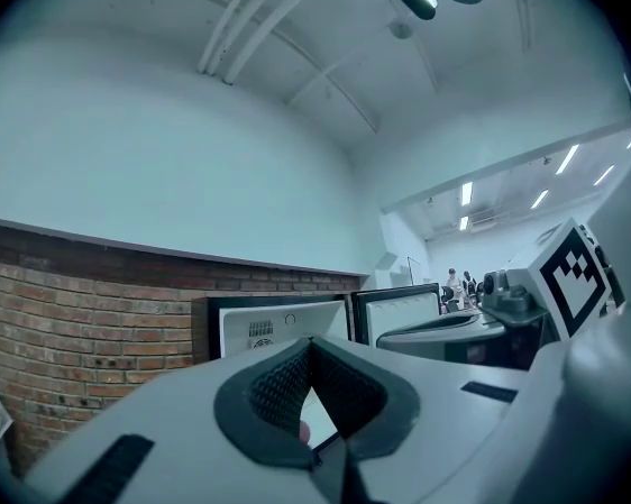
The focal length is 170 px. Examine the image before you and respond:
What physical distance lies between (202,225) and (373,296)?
0.758 m

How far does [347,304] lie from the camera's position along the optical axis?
547 millimetres

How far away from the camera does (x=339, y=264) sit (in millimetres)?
1388

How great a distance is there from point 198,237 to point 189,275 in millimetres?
196

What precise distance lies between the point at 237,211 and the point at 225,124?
0.645 metres

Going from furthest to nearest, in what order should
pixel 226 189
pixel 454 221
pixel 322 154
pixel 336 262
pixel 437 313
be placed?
pixel 454 221, pixel 322 154, pixel 336 262, pixel 226 189, pixel 437 313

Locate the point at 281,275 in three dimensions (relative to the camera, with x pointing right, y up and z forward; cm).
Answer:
(-22.2, -15.3, 107.6)

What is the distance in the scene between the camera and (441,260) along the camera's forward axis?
5.530m

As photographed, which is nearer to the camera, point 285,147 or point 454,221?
point 285,147

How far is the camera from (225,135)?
847mm

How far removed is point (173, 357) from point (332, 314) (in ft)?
2.316

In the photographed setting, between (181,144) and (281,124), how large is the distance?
3.168 feet

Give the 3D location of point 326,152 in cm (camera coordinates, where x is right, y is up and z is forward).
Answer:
(13.0, 113.8, 177.8)

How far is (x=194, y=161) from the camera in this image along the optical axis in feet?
2.247

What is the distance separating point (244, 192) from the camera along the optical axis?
87.5cm

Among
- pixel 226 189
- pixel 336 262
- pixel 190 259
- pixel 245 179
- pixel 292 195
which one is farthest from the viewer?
pixel 336 262

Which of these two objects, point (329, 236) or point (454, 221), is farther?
point (454, 221)

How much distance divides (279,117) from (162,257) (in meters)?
1.497

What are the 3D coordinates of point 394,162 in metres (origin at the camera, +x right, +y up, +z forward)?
(0.929, 1.049, 1.771)

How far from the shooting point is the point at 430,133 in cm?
146.3

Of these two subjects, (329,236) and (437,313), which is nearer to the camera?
(437,313)

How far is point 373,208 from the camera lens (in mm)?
1851

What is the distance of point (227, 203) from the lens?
784 mm
